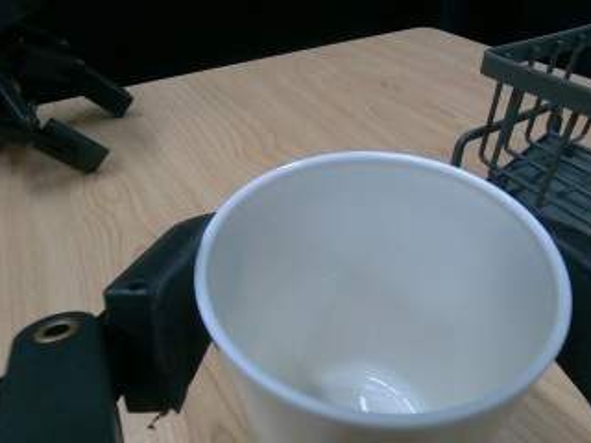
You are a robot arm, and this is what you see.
**How far is pixel column 74, row 224 from where the picture was taken?
(A) 0.134 m (B) 0.037 m (C) 0.255 m (D) 0.070 m**
(C)

**what is distance between pixel column 241, row 119 and the cup at column 381, row 296
(A) 0.272 m (B) 0.477 m (C) 0.839 m**
(A)

**The cup at column 381, row 296 is how far from the camera?
(A) 0.199 m (B) 0.123 m (C) 0.046 m (D) 0.076 m**
(B)

**For this photo, is pixel column 346, row 200 or pixel column 241, row 119 closer to the camera?
(A) pixel column 241, row 119 (B) pixel column 346, row 200**
(B)

**Pixel column 8, row 124 vs pixel column 15, row 283, which is nearer the lens?
(A) pixel column 8, row 124 (B) pixel column 15, row 283**
(B)

**How far off is pixel column 331, row 176 from whoever took this picture?
(A) 0.159 m (B) 0.038 m (C) 0.061 m (D) 0.098 m**
(D)

